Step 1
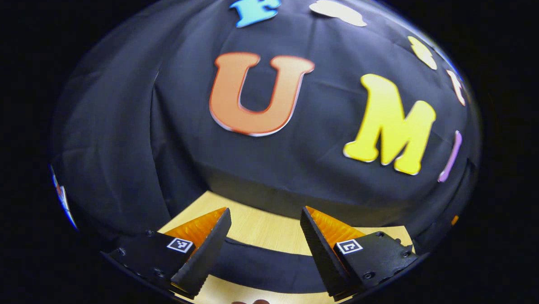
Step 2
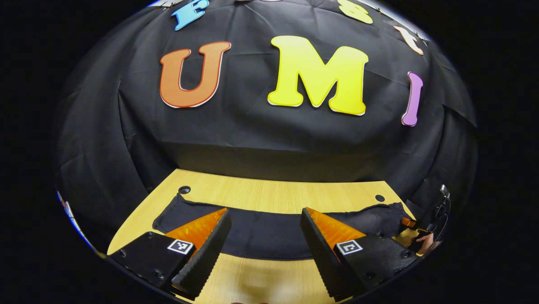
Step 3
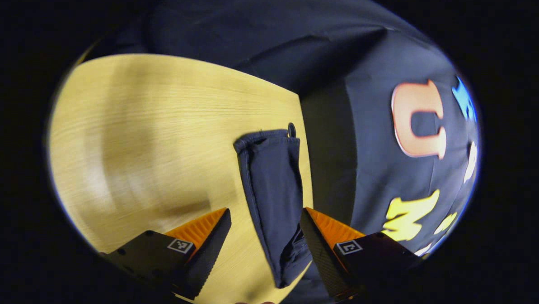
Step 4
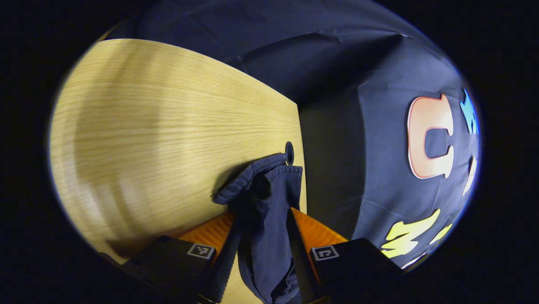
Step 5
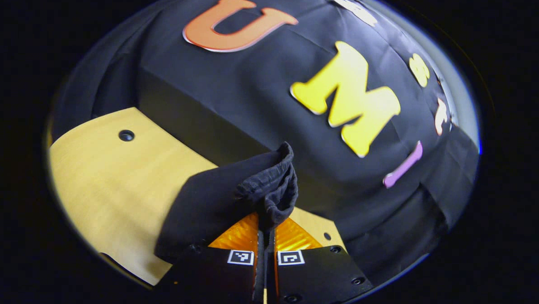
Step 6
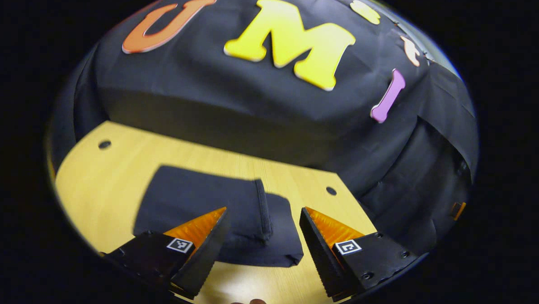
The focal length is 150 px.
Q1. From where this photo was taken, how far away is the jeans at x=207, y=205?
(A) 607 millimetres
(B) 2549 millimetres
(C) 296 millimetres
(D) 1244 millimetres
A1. (C) 296 millimetres

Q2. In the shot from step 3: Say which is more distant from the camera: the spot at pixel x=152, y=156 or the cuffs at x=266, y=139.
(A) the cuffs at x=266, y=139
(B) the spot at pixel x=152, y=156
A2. (A) the cuffs at x=266, y=139

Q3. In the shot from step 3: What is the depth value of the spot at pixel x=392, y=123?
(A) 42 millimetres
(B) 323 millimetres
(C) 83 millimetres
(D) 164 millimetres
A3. (B) 323 millimetres

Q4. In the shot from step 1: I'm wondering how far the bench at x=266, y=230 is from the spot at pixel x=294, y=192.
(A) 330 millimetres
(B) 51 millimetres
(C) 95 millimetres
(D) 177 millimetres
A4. (D) 177 millimetres

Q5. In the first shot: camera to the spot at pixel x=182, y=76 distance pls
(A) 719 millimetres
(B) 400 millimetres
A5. (B) 400 millimetres

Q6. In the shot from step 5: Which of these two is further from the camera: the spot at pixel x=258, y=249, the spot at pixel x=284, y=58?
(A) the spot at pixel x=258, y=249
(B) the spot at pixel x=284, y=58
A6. (B) the spot at pixel x=284, y=58

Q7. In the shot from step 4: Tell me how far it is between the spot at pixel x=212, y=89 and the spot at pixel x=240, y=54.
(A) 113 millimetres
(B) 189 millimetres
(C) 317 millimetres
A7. (C) 317 millimetres

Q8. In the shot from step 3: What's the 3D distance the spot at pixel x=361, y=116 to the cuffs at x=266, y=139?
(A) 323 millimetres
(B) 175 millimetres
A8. (A) 323 millimetres

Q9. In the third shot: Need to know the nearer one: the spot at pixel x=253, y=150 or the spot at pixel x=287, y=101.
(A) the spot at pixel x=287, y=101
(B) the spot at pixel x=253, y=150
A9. (B) the spot at pixel x=253, y=150

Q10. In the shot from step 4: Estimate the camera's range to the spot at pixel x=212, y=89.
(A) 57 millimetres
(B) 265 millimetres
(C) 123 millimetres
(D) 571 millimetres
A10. (C) 123 millimetres

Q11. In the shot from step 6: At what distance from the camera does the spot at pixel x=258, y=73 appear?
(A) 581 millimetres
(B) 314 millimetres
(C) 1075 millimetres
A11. (B) 314 millimetres

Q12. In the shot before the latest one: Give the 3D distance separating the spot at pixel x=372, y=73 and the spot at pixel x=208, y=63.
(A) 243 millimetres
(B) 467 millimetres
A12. (B) 467 millimetres

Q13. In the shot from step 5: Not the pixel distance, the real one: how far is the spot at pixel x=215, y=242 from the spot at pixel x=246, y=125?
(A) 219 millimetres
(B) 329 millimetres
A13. (B) 329 millimetres

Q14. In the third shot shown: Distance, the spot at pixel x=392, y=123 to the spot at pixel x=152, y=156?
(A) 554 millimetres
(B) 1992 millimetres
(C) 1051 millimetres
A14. (A) 554 millimetres

